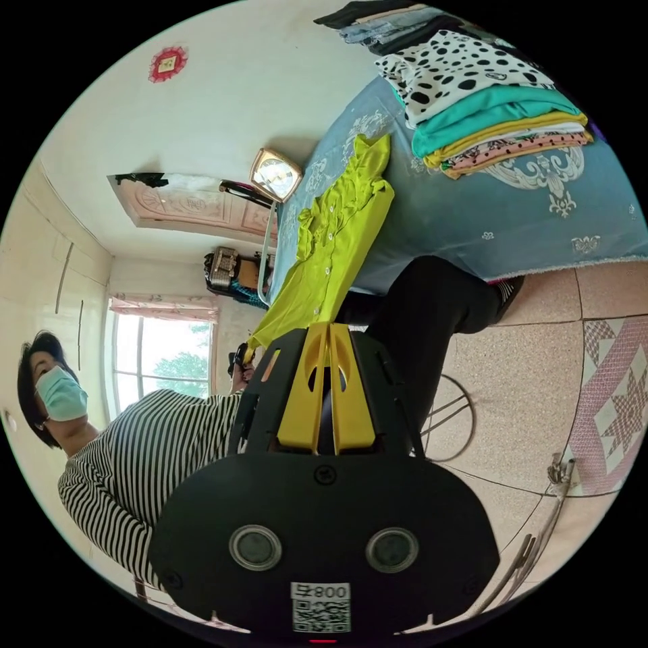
Between the surface at column 237, row 246 and the table near column 472, row 216, the more distant from the lens is the surface at column 237, row 246.
The distance between the lens and the surface at column 235, row 227 is two hundred eighteen centimetres.
From the viewpoint of this photo, the surface at column 225, row 383 is three hundred twenty-six centimetres away.
From where the picture was taken, the surface at column 212, row 211 is about one hundred seventy-nine centimetres away.
The estimated depth of the surface at column 483, row 228 from the camera is twenty-six centimetres.
The surface at column 385, row 258 is at a depth of forty-nine centimetres.
